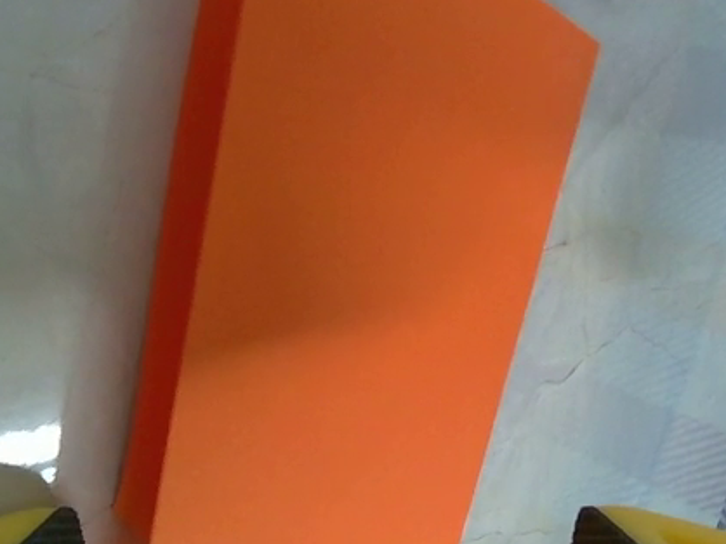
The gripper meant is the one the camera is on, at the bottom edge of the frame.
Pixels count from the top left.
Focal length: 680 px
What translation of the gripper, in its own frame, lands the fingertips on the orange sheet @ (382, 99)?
right: 0.009 m, then up: 0.052 m, then forward: 0.035 m
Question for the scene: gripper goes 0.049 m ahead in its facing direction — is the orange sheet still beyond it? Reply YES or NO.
NO
